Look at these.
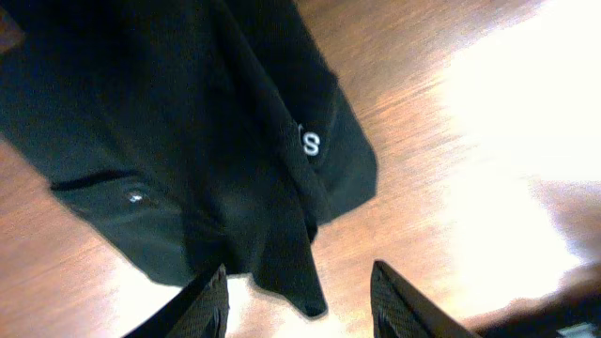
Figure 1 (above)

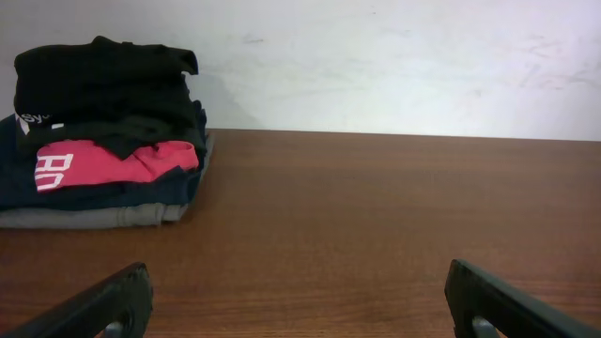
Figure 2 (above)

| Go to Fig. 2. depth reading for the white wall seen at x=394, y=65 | 57.4 cm. |
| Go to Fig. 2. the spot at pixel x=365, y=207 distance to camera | 41.7 cm. |
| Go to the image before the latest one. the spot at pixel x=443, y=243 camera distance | 24.7 cm. |
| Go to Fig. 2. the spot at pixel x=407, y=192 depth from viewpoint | 45.6 cm. |
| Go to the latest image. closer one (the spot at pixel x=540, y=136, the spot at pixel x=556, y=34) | The spot at pixel x=556, y=34. |
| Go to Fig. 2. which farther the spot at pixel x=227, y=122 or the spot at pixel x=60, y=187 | The spot at pixel x=227, y=122. |
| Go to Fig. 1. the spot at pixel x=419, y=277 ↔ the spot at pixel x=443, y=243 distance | 3.9 cm. |
